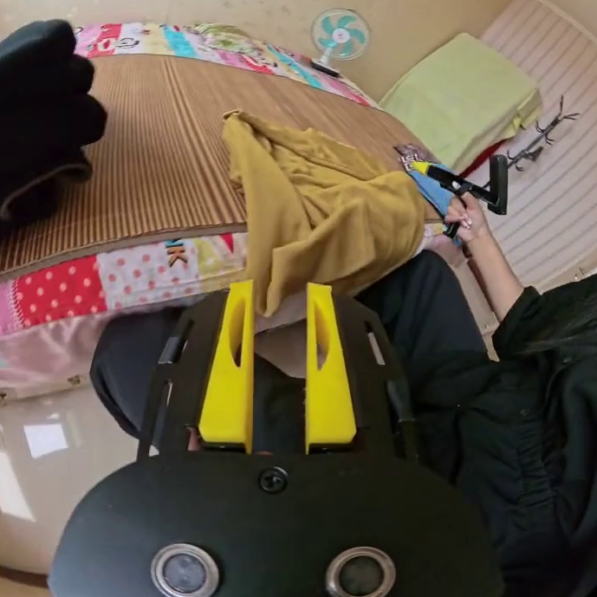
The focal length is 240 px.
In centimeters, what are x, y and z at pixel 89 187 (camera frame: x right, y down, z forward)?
(-27.3, -14.4, 22.6)

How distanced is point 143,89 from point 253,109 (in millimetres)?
289

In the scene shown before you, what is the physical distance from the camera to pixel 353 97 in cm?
108.8

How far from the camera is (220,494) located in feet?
0.142

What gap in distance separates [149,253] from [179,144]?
0.236 metres

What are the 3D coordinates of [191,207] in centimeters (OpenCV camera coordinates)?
(-14.0, -12.0, 29.0)

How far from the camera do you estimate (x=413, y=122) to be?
181.6 cm

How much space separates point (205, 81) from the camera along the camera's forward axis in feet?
1.627

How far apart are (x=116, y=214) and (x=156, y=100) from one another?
0.370 meters

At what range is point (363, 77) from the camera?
1630 mm

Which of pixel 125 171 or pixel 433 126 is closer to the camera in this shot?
pixel 125 171

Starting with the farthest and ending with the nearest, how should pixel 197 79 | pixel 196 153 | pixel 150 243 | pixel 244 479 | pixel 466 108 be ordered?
1. pixel 466 108
2. pixel 197 79
3. pixel 196 153
4. pixel 150 243
5. pixel 244 479

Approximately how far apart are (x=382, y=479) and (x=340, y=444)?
0.017 m

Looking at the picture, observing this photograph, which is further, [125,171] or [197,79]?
[197,79]

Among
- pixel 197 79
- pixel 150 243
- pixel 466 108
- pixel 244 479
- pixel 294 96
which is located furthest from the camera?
pixel 466 108

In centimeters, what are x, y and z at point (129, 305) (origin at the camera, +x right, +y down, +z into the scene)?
(-18.6, 0.9, 23.0)

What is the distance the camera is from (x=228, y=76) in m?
0.578

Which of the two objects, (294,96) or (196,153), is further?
(294,96)

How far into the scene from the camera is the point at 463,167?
1.880 m

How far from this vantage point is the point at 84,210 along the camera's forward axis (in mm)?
212

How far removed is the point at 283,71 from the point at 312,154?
0.847 m

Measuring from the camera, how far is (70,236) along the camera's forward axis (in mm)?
193

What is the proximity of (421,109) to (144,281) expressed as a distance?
265.5cm
